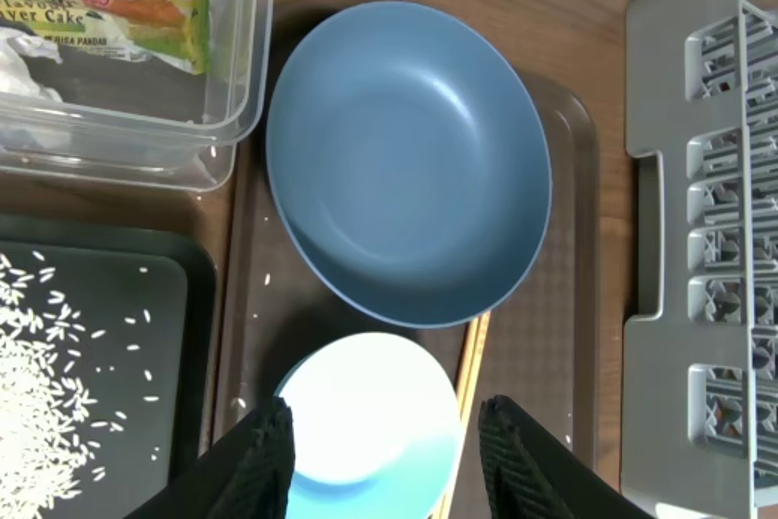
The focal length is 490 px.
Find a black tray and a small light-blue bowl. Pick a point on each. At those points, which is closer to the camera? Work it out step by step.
Black tray: at (98, 255), depth ≈ 25.4 cm
Small light-blue bowl: at (411, 176), depth ≈ 34.6 cm
Comparison: 25.4 < 34.6
Closer to the camera: black tray
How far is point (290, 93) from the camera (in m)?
0.29
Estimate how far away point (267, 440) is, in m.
0.08
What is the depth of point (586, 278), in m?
0.41
